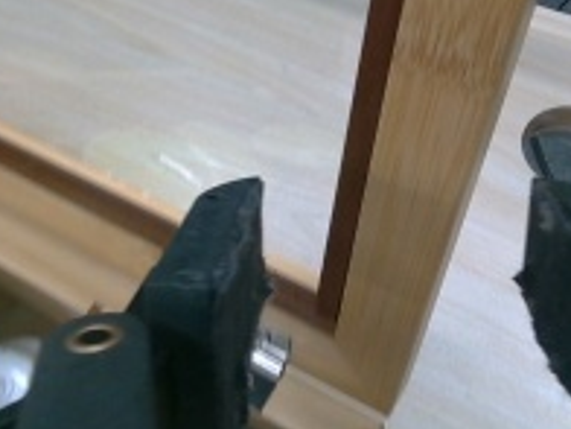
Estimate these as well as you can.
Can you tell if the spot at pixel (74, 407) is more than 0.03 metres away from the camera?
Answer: Yep.
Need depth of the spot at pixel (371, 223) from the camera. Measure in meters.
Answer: 0.12 metres.
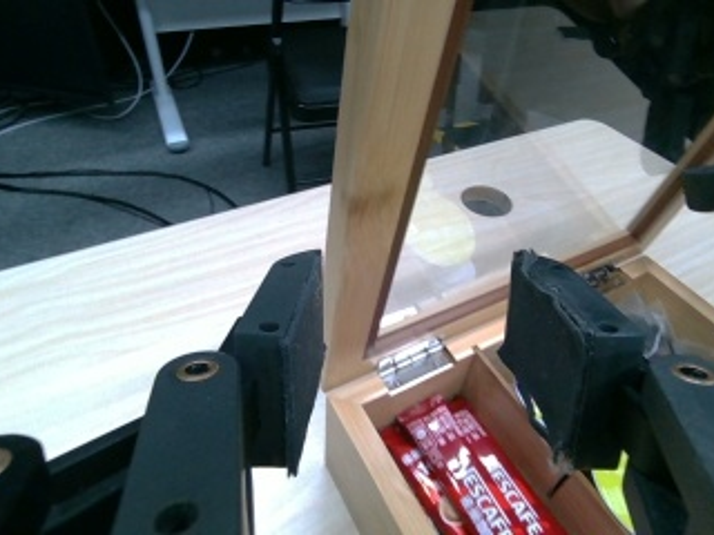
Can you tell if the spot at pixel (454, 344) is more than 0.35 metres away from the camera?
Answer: Nope.
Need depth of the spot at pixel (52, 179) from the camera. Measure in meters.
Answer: 1.49 metres.
